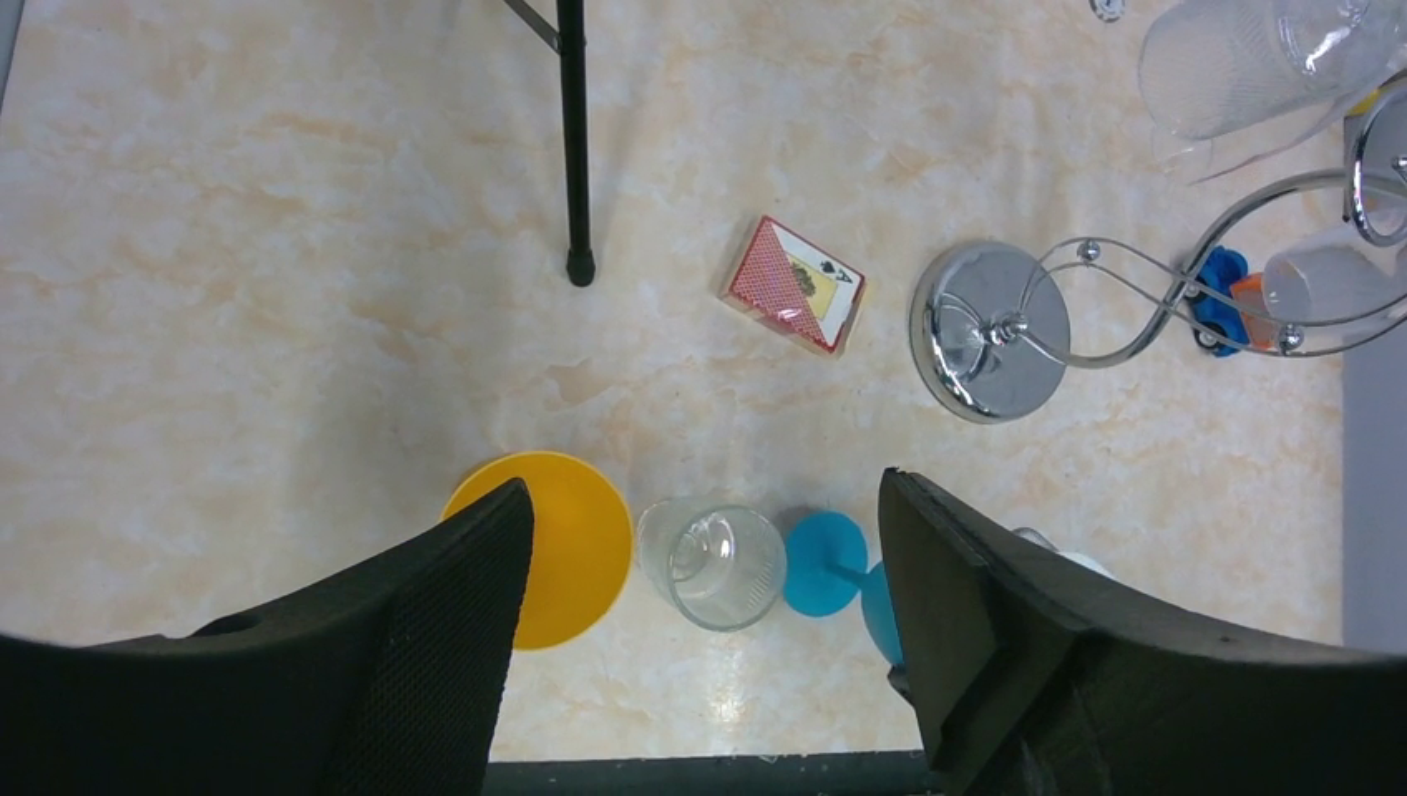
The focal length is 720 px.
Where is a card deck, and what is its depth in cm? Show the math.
Location: (795, 282)
Endpoints: (740, 255), (854, 320)
Span in the image = sqrt((854 - 740)^2 + (320 - 255)^2) = 131 px
Real span ≈ 9.6 cm
Depth = focal length * real span / span in the image = 720 * 9.6 / 131 = 52.8 cm
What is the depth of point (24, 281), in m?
0.381
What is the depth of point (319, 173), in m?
0.432
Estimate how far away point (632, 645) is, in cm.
47.5
